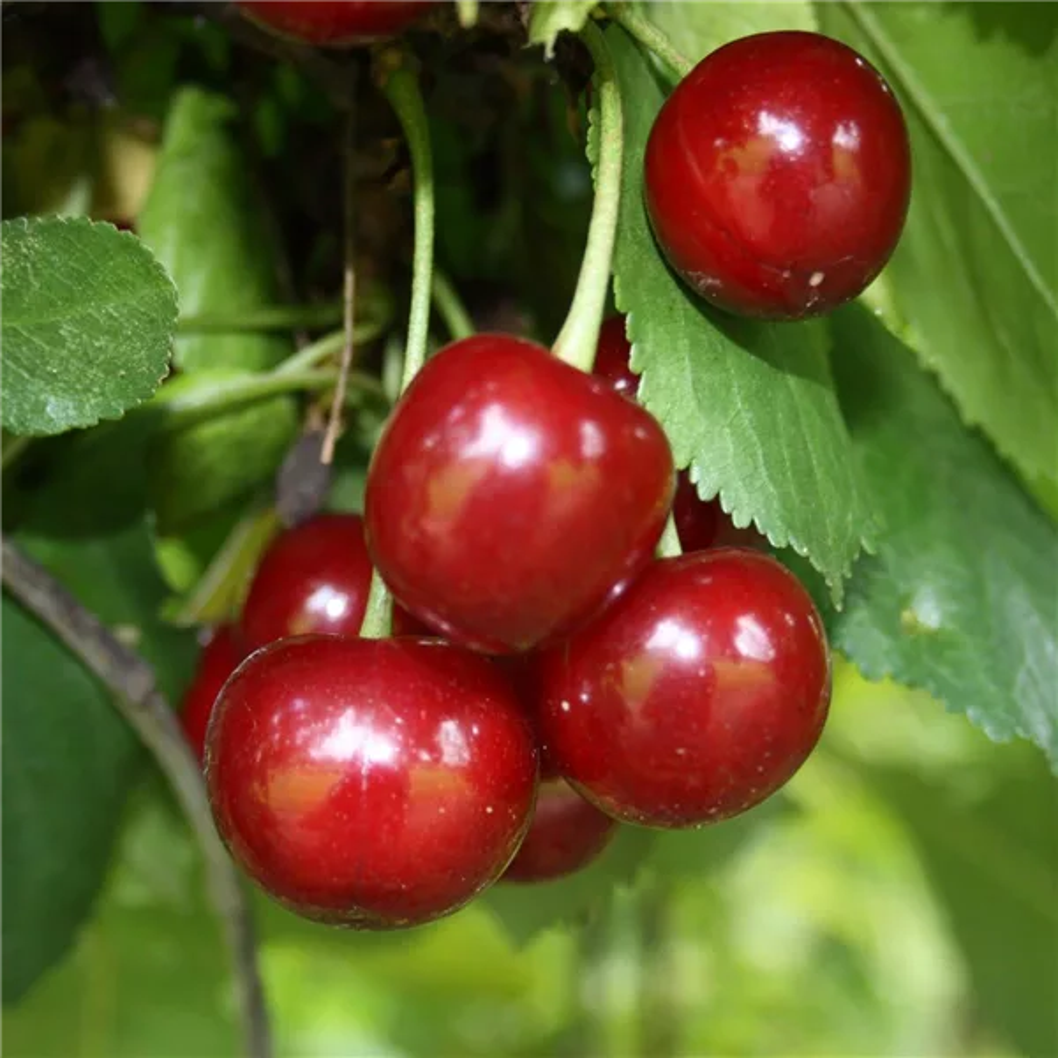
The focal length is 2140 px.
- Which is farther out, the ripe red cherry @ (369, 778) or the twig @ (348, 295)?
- the twig
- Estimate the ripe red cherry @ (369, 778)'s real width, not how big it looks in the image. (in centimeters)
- 2.1 centimeters
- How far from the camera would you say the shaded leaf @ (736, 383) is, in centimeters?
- 15.2 centimeters
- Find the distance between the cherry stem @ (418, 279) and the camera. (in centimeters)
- 14.8 centimeters
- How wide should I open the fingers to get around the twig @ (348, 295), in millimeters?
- 1 millimeter
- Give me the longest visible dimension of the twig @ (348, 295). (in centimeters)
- 2.9 centimeters
